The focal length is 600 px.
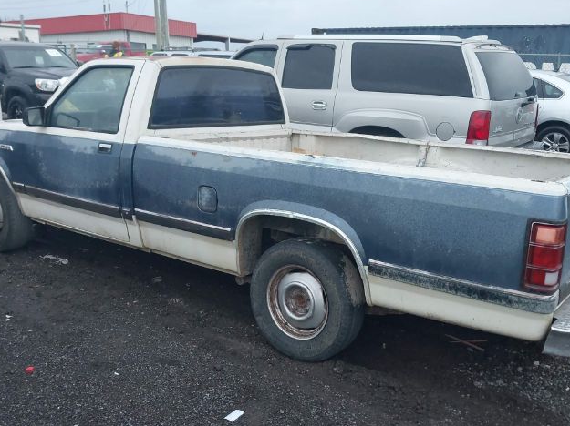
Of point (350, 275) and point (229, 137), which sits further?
point (229, 137)

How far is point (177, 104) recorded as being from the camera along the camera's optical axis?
453 centimetres

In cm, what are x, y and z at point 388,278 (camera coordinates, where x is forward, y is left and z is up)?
(318, -55, -35)

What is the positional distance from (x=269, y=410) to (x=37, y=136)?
309cm

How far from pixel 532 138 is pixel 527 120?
399mm

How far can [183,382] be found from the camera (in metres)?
3.50

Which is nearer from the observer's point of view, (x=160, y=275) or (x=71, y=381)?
(x=71, y=381)

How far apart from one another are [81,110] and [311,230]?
2.32 metres

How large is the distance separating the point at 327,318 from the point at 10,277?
3.00 metres

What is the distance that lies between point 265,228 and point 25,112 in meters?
2.43

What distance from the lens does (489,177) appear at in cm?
288

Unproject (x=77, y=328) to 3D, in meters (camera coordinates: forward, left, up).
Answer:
(4.19, 1.42, -0.79)

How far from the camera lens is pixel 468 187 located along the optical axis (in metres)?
2.89

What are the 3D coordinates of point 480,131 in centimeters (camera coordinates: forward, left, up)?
(619, -203, 85)

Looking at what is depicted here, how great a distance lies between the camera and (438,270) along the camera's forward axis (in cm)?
299

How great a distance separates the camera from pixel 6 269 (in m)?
5.28

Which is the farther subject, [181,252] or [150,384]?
[181,252]

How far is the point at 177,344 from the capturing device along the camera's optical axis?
3970 millimetres

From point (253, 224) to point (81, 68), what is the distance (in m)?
2.20

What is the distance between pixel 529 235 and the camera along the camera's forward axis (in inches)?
107

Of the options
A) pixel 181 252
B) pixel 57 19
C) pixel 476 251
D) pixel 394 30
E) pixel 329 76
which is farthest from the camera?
pixel 57 19

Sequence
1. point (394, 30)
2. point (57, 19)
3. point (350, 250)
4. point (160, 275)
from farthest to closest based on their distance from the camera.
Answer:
point (57, 19) → point (394, 30) → point (160, 275) → point (350, 250)

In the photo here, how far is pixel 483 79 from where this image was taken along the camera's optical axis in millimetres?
6256
